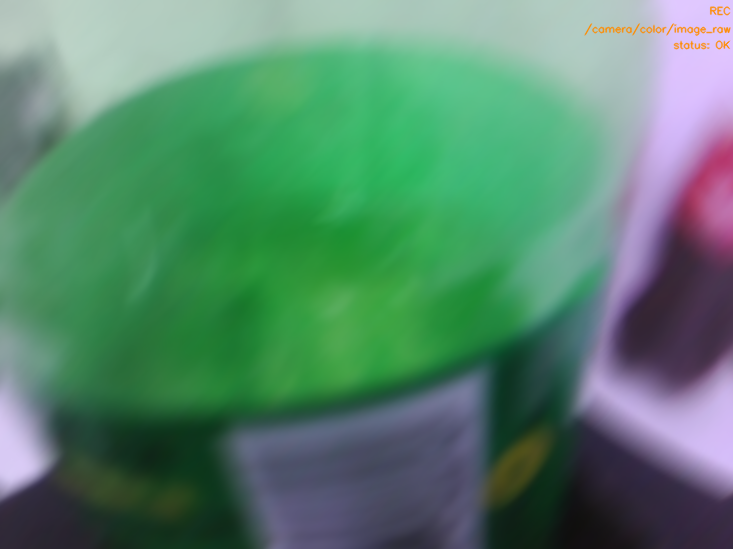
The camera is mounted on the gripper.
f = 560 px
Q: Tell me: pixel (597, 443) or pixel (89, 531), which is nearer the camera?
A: pixel (89, 531)
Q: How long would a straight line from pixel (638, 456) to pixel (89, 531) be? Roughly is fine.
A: approximately 7 cm
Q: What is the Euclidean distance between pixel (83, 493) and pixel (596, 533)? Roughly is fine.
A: approximately 6 cm
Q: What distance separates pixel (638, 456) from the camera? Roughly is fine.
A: approximately 7 cm
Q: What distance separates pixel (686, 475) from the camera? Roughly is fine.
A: approximately 7 cm
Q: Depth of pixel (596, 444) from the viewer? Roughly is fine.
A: approximately 8 cm
